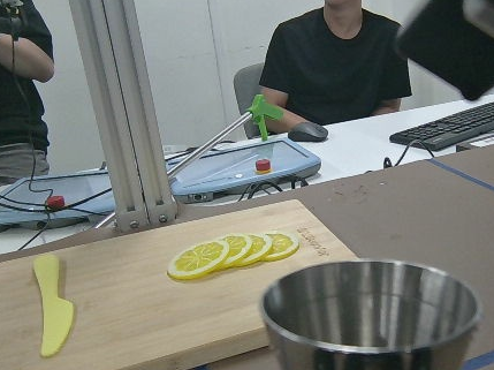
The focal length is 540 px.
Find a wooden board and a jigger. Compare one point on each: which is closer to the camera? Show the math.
Wooden board: pixel (145, 325), depth ≈ 41.1 cm
Jigger: pixel (371, 334), depth ≈ 14.3 cm
Compare the depths: 14.3 < 41.1
Answer: jigger
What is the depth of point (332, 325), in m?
0.141
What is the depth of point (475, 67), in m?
0.100
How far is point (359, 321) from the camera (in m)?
0.143
